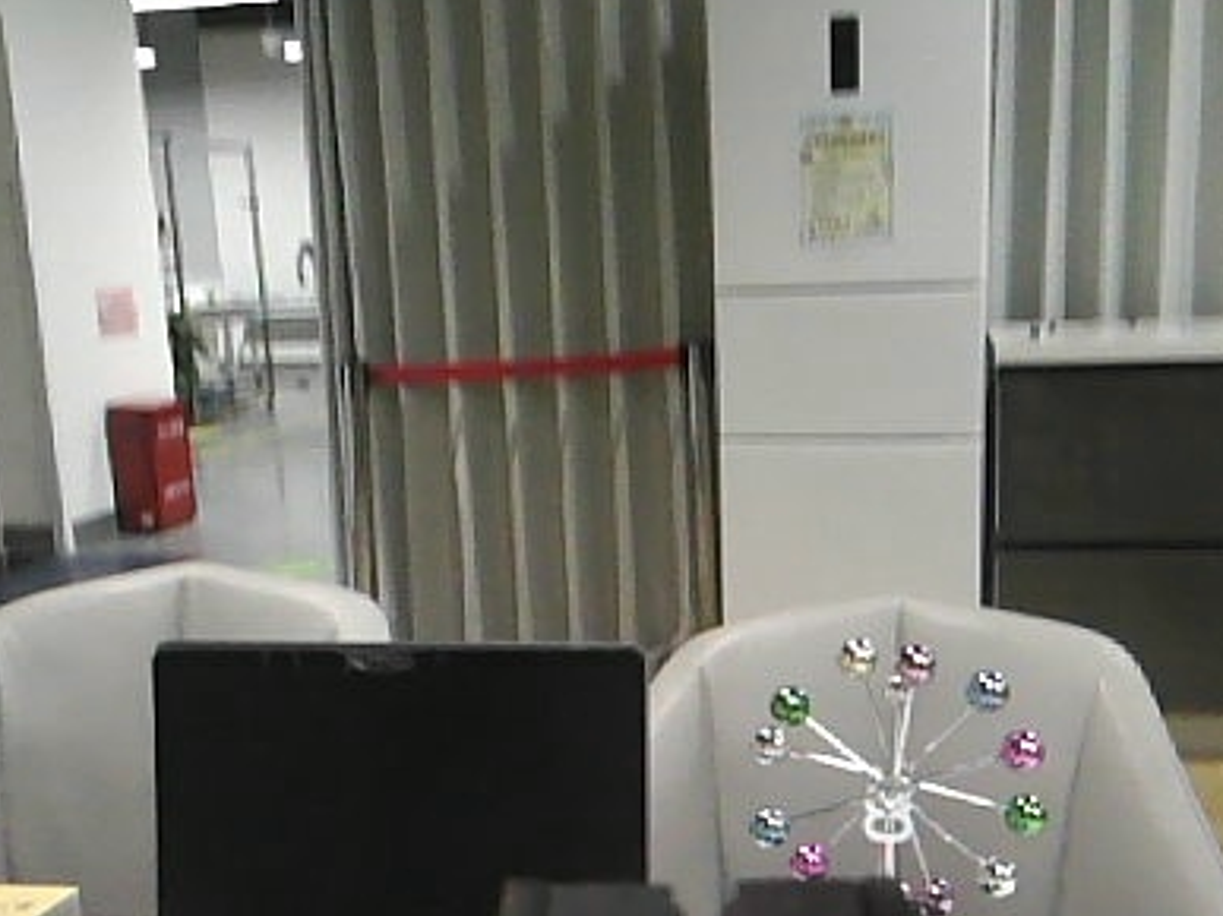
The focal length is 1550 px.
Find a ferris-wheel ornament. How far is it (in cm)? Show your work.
Location: (902, 791)
Endpoints: (758, 732), (1047, 813)
Span in pixels = √((1047 - 758)² + (813 - 732)²) = 300 px
True span ≈ 16.7 cm
Depth = focal length × true span / span in pixels = 1550 × 16.7 / 300 = 86.3 cm
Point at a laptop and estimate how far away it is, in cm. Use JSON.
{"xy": [355, 791], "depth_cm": 91.7}
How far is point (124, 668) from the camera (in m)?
1.35
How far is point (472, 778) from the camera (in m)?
0.91
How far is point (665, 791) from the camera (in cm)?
113.3
